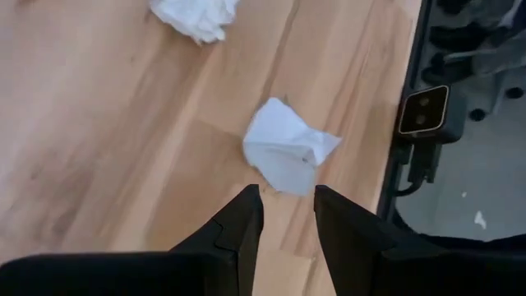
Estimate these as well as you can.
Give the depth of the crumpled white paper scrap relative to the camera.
About 20.7 centimetres.
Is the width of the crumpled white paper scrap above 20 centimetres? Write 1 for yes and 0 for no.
0
